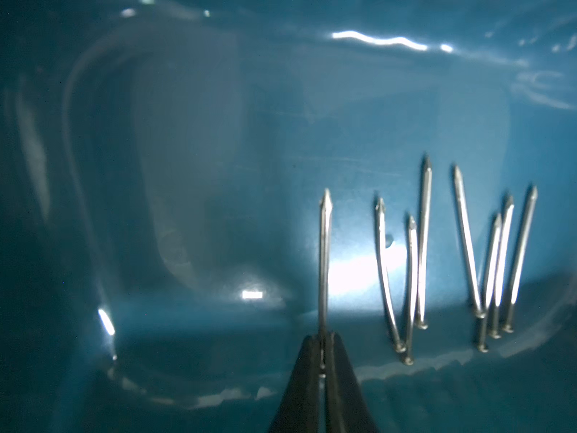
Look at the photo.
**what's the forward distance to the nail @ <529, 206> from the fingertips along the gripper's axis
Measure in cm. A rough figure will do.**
3 cm.

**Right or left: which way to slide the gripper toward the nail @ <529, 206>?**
Right!

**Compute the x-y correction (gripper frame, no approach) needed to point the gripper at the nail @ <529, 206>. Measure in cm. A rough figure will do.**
Right 9 cm / up 4 cm.

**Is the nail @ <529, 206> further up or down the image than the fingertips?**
Up.

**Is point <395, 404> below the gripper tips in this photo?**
Yes.

